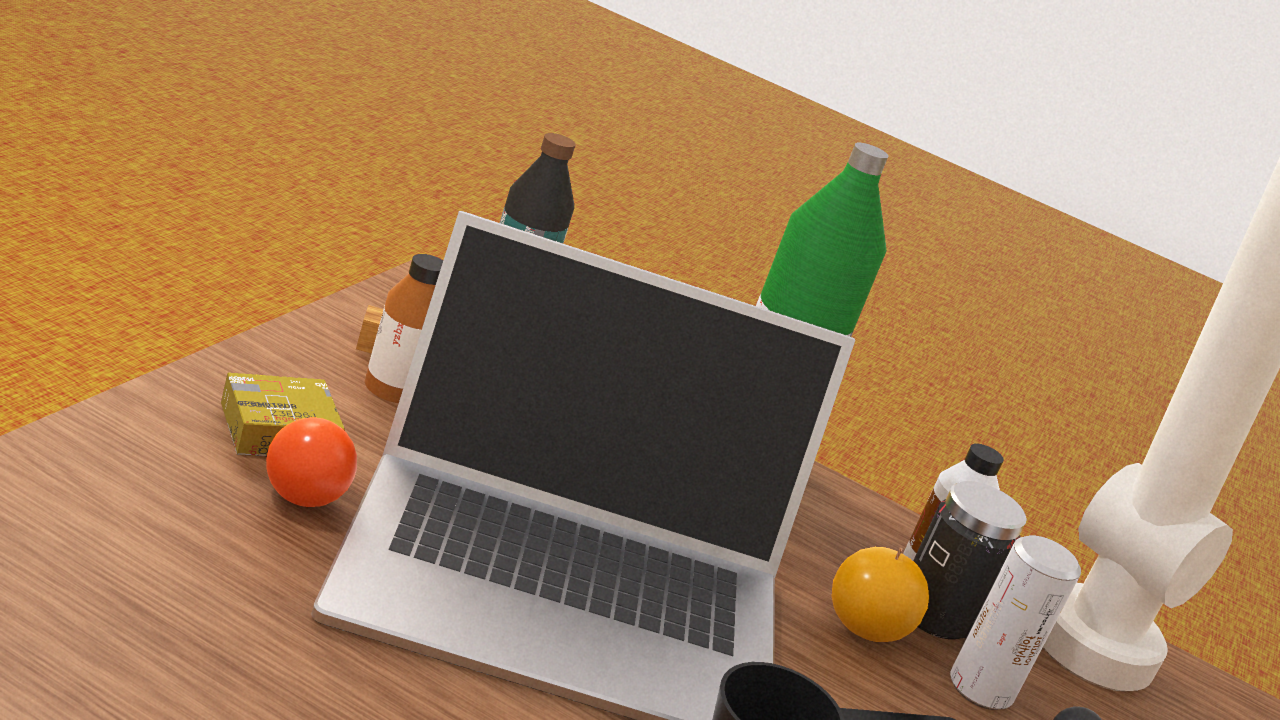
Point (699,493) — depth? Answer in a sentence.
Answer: It's roughly 129 cm from the lens.
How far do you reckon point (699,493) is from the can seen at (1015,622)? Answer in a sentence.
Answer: I'd say 26 cm.
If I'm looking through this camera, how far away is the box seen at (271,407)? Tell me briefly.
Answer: Depth: 125 cm.
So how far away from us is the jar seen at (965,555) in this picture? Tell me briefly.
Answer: About 127 cm from the camera.
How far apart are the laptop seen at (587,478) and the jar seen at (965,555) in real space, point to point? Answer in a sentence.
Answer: I get 31 cm.
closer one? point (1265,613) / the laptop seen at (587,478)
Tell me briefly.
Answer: The laptop seen at (587,478).
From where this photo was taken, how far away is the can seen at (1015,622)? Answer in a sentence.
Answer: Its depth is about 121 cm.
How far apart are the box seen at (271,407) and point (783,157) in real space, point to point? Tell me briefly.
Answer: Approximately 413 cm.
